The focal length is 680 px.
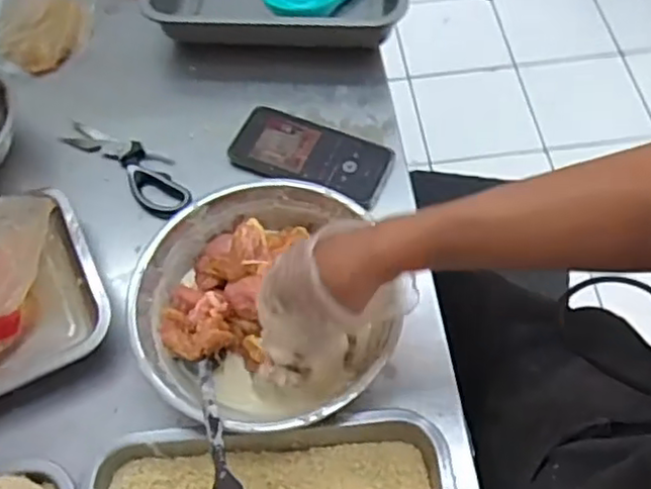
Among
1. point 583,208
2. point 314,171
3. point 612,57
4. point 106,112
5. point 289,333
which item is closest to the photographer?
point 583,208

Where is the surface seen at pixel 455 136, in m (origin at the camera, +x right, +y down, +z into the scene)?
(0.327, -0.271, 1.712)

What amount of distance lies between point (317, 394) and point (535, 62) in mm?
1511

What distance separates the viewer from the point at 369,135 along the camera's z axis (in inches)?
29.24

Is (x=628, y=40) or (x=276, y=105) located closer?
(x=276, y=105)

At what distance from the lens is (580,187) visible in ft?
1.397

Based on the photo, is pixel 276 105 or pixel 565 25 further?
pixel 565 25

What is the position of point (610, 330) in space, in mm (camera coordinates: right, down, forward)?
(251, 76, 599)

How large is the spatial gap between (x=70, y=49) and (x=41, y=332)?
14.55 inches

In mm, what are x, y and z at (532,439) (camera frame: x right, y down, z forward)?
(153, 145, 504)

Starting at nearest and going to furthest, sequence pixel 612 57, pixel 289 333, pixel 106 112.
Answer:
pixel 289 333, pixel 106 112, pixel 612 57

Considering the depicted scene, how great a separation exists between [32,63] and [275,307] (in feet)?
1.636

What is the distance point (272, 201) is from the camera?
2.107ft

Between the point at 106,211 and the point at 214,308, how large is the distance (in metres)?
0.197

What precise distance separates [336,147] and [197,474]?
35.7 cm

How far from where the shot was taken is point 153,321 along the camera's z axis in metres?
0.592

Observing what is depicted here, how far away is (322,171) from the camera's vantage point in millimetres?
711

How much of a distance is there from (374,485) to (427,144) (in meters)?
1.245

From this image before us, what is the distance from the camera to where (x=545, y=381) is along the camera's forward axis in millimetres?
566

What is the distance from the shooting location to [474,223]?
17.31 inches

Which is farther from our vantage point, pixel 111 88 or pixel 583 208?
pixel 111 88

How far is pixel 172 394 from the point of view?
0.540m

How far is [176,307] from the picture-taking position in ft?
1.992
